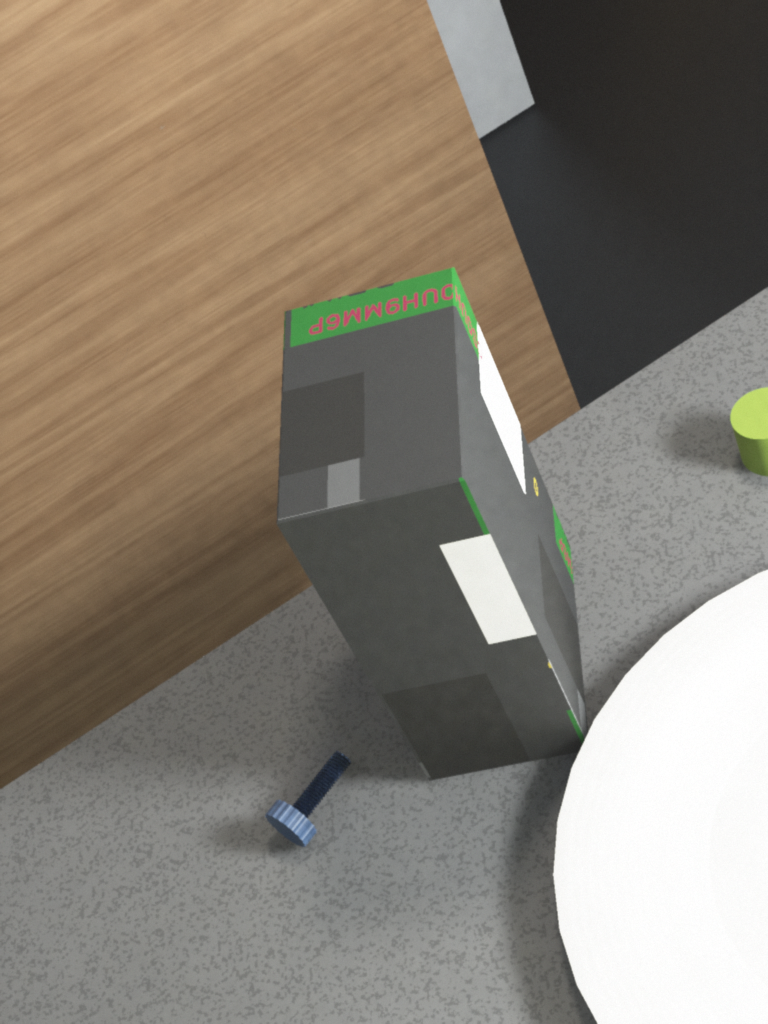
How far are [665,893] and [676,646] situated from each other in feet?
0.32

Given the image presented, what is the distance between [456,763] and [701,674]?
0.10 metres

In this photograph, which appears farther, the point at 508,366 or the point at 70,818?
the point at 508,366

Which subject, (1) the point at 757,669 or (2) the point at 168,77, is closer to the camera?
(1) the point at 757,669

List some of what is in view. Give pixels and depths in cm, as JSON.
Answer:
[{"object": "bolt", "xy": [307, 802], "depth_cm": 69.8}]

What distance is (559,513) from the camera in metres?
0.76

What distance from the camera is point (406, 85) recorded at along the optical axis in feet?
3.58

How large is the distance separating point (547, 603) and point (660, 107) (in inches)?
55.34

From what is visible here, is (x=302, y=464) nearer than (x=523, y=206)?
Yes

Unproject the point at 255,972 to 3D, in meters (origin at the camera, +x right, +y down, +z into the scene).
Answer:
(-0.047, 0.167, 0.674)

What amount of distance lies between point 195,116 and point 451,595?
1.666ft

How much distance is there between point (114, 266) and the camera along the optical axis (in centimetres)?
107.3

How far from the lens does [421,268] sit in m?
1.18

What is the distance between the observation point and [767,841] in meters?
0.64

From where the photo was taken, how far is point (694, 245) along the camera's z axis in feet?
5.99

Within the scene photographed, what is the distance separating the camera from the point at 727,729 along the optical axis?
0.66m

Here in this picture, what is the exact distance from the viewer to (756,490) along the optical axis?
2.420ft

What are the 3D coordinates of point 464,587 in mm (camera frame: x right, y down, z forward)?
(26, 25, 613)
